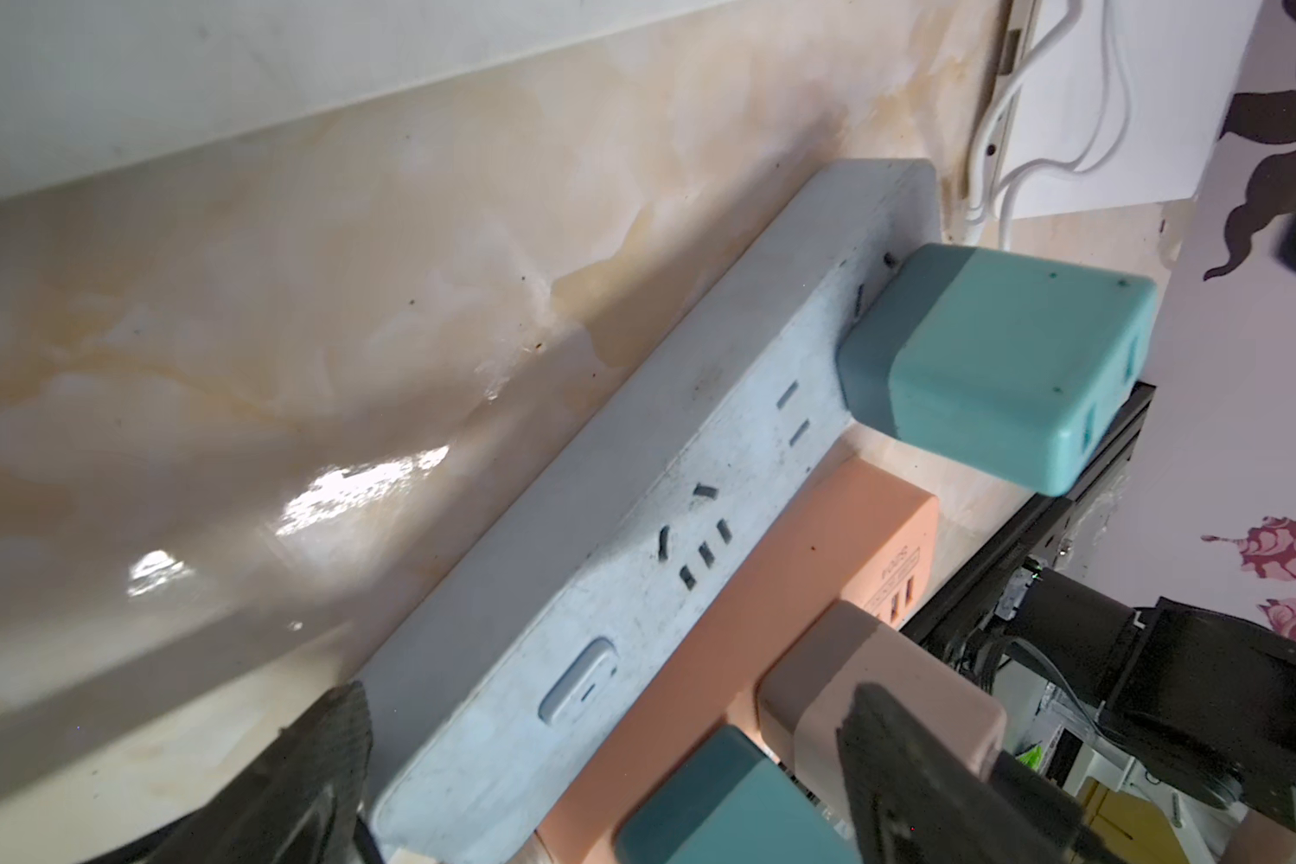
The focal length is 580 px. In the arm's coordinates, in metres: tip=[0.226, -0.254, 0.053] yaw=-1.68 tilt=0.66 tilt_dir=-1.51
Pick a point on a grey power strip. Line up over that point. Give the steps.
Grey power strip: at (641, 544)
Where the gripper would land: (546, 664)
Gap right in the image ≈ 0.021 m
Gap up in the image ≈ 0.015 m
Image right, in the arm's axes = (cos(yaw), sin(yaw)) = (cos(-1.68), sin(-1.68)) = (-0.109, -0.994)
Image up, in the arm's axes = (-sin(yaw), cos(yaw)) = (0.994, -0.109)
Move = gap right * image right + gap up * image up = 0.021 * (-0.109, -0.994) + 0.015 * (0.994, -0.109) = (0.013, -0.023) m
Goal = tip + move = (0.226, -0.254) + (0.013, -0.023) = (0.239, -0.277) m
Distance to move = sqrt(0.013^2 + (-0.023)^2) = 0.026 m
Already lined up (within 0.02 m)? 0.026 >= 0.02, so no
